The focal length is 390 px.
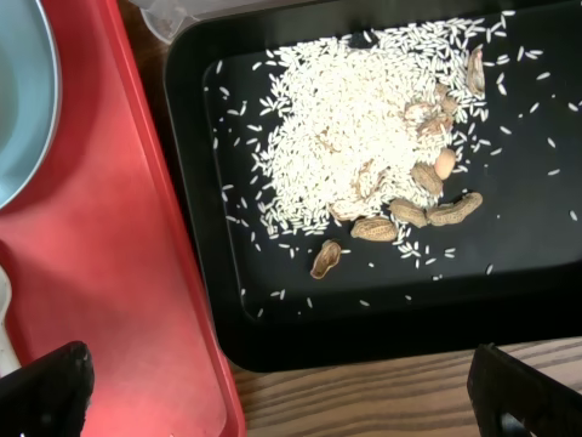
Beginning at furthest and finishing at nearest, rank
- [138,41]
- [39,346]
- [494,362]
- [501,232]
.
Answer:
[39,346] → [501,232] → [138,41] → [494,362]

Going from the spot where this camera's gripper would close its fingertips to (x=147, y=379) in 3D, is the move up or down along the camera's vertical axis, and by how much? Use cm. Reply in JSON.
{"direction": "down", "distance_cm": 7.6}

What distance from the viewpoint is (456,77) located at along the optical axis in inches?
8.62

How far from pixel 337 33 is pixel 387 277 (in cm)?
14.5

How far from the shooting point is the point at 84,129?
228mm

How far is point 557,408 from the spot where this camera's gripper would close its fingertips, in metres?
0.055

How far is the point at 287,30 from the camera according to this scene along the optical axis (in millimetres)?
202

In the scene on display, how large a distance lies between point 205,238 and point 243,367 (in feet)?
0.245

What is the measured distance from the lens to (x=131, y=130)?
0.228 metres

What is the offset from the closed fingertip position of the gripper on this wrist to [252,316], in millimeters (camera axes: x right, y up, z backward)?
(-22, -29, -160)

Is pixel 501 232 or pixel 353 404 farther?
pixel 353 404

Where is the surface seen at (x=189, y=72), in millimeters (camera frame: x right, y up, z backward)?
(-53, 77, -204)

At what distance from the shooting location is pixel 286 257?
9.66 inches

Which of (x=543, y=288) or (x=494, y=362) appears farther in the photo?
(x=543, y=288)

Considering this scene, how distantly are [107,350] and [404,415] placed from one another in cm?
20.9

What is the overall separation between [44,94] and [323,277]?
19.1cm

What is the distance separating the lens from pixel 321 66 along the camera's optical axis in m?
0.218

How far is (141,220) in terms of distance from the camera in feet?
0.789

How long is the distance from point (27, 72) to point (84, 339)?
170 millimetres

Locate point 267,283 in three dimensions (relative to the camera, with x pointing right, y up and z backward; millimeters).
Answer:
(-15, -41, -250)

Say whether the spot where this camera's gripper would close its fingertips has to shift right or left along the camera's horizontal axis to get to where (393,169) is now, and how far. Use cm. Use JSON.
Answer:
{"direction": "right", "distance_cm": 6.2}

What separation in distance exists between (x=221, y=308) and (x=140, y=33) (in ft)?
0.532

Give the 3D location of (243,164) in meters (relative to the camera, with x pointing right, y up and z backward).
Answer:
(-0.028, 0.032, -0.232)

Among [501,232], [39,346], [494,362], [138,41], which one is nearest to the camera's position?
[494,362]

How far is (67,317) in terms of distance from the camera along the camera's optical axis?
256 mm

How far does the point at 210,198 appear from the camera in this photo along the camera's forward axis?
0.226 meters
